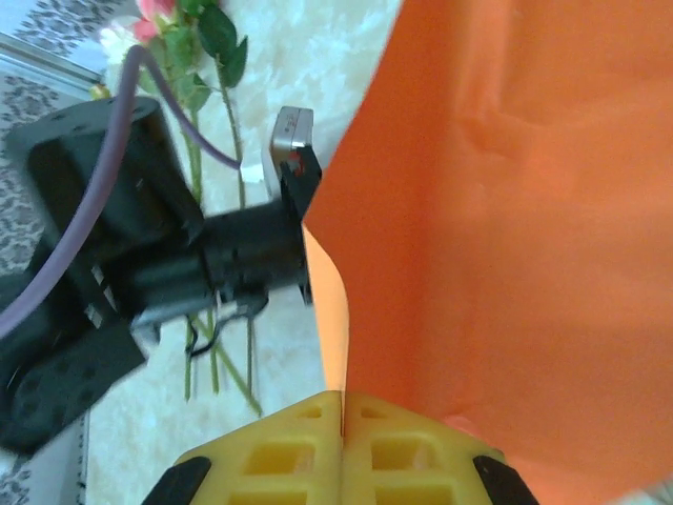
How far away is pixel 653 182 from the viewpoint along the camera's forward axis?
0.21 meters

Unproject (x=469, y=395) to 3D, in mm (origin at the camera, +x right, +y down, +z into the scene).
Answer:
(80, 83, 248)

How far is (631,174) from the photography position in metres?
0.22

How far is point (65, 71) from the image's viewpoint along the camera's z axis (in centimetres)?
68.0

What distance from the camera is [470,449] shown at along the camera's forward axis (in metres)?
0.07

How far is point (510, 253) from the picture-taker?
0.25 meters

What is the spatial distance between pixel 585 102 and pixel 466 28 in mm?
84

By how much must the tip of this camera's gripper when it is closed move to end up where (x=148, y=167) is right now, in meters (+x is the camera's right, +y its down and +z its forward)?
(-0.087, -0.076, 0.096)

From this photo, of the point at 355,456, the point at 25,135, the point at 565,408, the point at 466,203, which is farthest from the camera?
the point at 466,203

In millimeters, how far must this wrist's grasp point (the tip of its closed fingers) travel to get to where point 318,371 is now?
256

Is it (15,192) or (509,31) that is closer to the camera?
(509,31)

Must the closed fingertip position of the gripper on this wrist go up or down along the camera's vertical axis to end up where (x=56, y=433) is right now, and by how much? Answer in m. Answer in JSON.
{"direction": "down", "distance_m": 0.050}

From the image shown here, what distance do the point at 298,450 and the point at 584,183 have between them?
9.02 inches

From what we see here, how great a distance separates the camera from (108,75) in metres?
0.65

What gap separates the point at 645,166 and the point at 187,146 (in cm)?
44.2

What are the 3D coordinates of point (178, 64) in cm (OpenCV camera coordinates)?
(-18.7, -22.7, 48.4)

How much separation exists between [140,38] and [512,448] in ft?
1.91

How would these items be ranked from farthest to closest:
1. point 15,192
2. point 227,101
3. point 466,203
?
point 15,192, point 227,101, point 466,203

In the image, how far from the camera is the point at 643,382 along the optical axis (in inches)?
8.06

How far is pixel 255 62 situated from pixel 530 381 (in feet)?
1.26

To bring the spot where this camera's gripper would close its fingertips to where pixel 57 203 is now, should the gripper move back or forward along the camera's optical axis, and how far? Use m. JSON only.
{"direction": "forward", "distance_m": 0.082}

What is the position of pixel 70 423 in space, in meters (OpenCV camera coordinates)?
(-0.129, 0.081, 0.199)

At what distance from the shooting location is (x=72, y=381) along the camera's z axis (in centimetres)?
19.0

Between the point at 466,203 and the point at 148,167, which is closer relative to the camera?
the point at 148,167

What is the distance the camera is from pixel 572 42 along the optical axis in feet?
0.78

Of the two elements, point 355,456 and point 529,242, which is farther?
point 529,242
